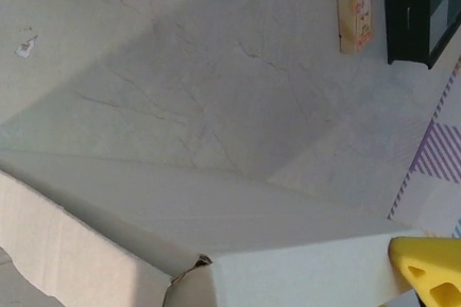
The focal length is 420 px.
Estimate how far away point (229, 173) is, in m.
0.300
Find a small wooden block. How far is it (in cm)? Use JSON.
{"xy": [354, 4], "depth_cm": 32.8}
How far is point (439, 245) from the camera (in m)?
0.181
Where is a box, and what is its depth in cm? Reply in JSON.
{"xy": [177, 254], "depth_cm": 10.2}
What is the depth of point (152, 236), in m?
0.109
